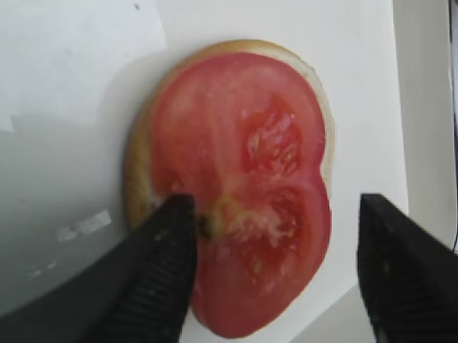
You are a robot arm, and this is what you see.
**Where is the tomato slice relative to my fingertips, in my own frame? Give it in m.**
Left: 0.011 meters; up: 0.001 meters; forward: 0.020 meters.

